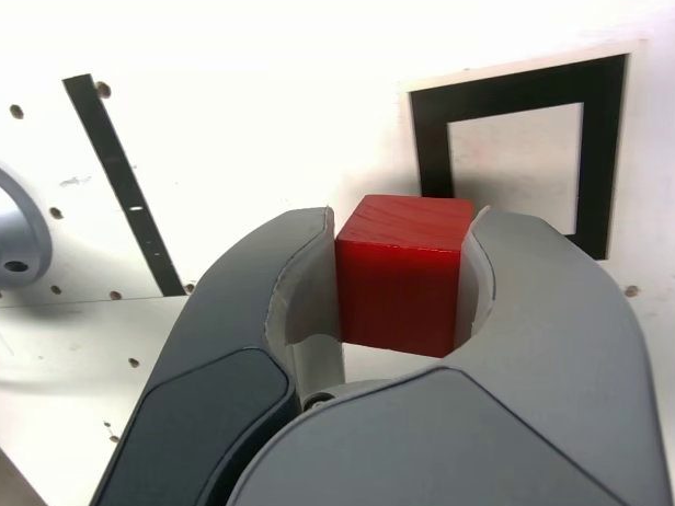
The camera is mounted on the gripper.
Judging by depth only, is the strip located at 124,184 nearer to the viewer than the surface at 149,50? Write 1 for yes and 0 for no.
0

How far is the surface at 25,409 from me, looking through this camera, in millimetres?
That's 412 millimetres.

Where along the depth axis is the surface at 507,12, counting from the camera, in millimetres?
The surface at 507,12 sits about 190 millimetres away.

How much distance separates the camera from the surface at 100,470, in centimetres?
It's roughly 44.5 centimetres from the lens.

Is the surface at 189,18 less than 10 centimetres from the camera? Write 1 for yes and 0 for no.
0

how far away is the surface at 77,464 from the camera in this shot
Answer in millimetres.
Somewhere near 449 millimetres.

